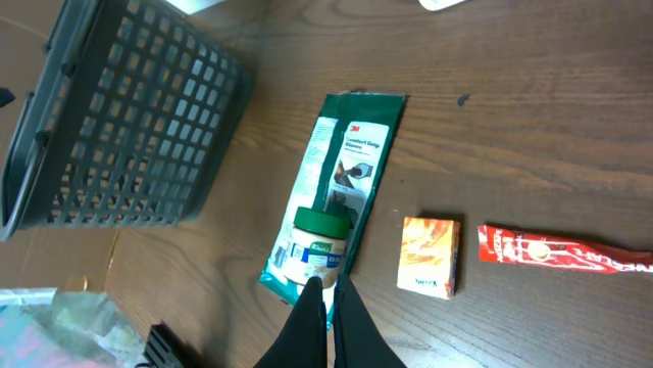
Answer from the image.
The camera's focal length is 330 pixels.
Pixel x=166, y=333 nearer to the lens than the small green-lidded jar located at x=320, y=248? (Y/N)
N
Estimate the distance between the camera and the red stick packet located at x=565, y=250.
268 millimeters
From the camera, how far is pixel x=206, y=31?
838 millimeters
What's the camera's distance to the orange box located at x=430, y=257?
325 millimeters
